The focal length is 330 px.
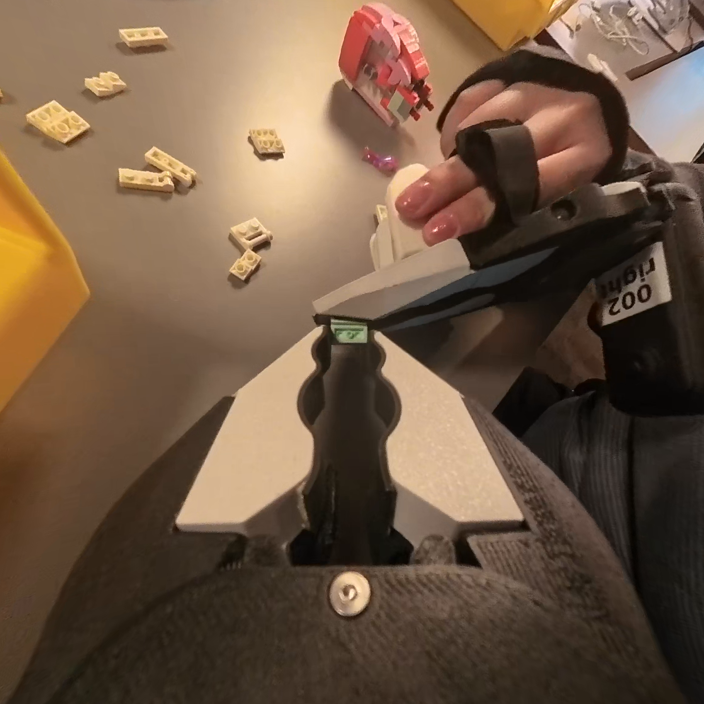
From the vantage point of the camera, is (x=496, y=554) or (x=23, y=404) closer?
(x=496, y=554)

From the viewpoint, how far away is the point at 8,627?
94mm

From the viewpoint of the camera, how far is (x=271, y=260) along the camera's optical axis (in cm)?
18.0

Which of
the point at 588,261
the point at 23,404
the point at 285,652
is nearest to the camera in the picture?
the point at 285,652

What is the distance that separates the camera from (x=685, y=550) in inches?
6.42

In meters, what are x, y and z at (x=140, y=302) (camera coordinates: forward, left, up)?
(0.145, 0.091, 0.021)

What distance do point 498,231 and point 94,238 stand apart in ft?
0.554

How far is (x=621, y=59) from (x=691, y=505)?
77.2 cm

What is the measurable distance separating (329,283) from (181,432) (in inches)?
4.16

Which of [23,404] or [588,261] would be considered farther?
[588,261]

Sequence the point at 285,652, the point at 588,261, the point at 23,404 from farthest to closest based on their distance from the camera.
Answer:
the point at 588,261, the point at 23,404, the point at 285,652

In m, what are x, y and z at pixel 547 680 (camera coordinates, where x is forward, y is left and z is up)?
(0.040, -0.025, -0.042)

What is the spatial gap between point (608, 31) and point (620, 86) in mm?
193

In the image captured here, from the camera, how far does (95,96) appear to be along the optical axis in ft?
0.579

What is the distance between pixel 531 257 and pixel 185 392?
15.2cm

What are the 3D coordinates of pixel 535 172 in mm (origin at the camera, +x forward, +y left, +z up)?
(127, -68, 66)

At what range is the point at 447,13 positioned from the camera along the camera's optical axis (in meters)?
0.399

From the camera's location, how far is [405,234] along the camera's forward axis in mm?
143

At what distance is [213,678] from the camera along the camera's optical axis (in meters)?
0.040

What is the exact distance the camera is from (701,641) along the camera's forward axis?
0.147 m

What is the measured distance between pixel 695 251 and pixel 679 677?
7.99 inches

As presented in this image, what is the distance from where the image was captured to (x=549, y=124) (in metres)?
0.145
